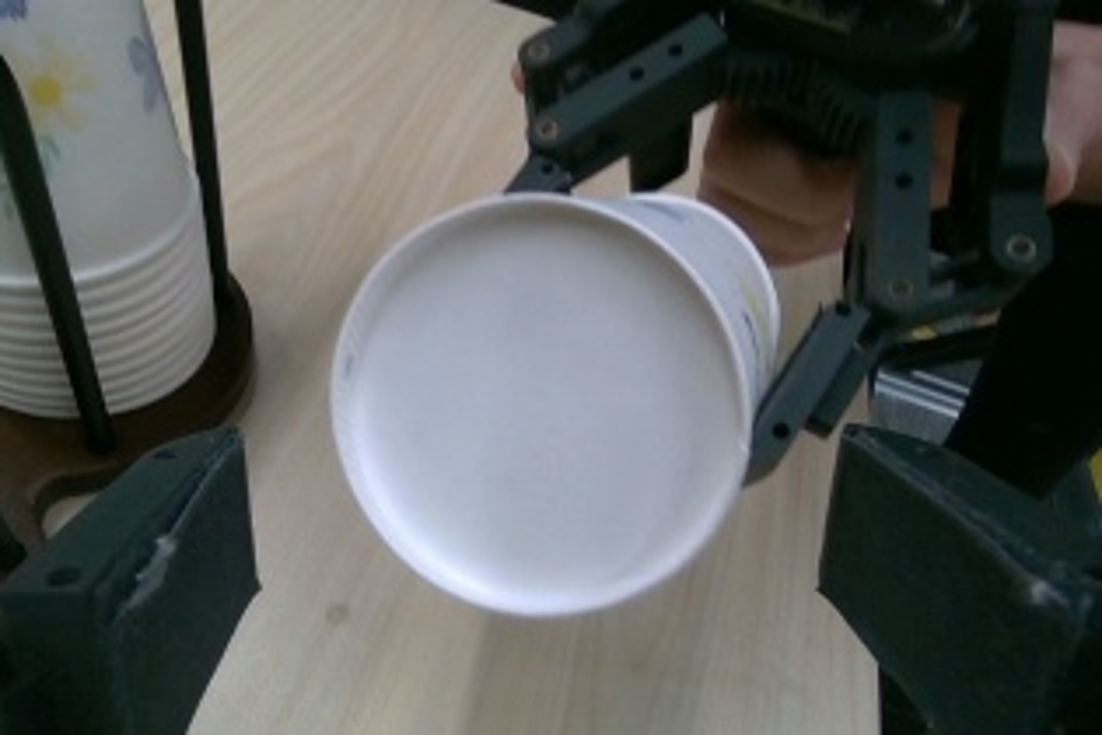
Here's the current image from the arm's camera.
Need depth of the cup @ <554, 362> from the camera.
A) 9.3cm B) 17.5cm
A) 9.3cm
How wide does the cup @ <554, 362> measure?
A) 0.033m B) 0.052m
B) 0.052m
